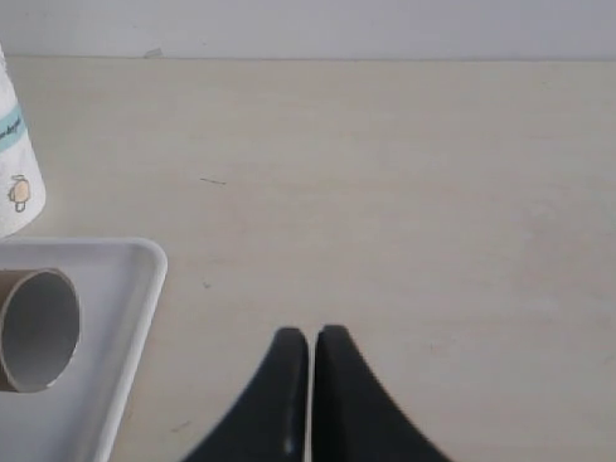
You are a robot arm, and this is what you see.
Operator: For a grab at the centre of this view, which way should the robot correct to get the tray at (6, 461), left or right?
Robot: Left.
Operator: Dragging the tray at (6, 461) to the right in the image: toward the centre or away from the centre?
Robot: Toward the centre.
